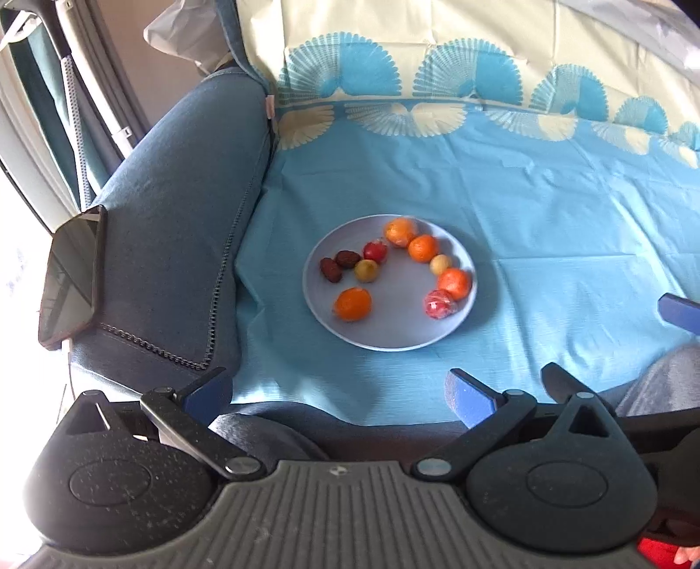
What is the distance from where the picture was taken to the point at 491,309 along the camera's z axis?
0.344 m

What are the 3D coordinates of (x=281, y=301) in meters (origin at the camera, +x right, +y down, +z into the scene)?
(-0.069, 0.011, 0.374)

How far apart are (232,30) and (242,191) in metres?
0.419

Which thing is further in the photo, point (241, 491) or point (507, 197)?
point (507, 197)

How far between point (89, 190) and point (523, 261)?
85.0 cm

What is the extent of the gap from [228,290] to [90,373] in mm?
196

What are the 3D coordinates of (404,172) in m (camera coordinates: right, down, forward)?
(0.107, -0.199, 0.511)

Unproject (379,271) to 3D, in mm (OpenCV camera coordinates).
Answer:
(45, -24, 381)

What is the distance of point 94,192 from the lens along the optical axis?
65.3 centimetres

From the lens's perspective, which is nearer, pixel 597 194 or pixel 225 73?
pixel 597 194

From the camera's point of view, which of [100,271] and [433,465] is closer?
[433,465]

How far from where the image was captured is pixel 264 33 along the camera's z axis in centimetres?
50.9

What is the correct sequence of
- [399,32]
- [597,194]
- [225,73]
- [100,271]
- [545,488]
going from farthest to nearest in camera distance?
1. [225,73]
2. [399,32]
3. [597,194]
4. [100,271]
5. [545,488]

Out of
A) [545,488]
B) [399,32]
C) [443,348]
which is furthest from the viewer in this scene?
[399,32]

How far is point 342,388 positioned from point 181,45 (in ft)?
2.473

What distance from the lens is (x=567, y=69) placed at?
49.9 cm

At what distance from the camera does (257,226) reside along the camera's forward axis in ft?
1.503

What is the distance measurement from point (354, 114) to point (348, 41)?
0.169 meters

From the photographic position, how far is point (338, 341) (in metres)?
0.340

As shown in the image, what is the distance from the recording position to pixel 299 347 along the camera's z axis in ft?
1.112

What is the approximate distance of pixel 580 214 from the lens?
412mm

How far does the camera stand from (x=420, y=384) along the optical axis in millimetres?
308

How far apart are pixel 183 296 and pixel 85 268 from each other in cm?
10.3
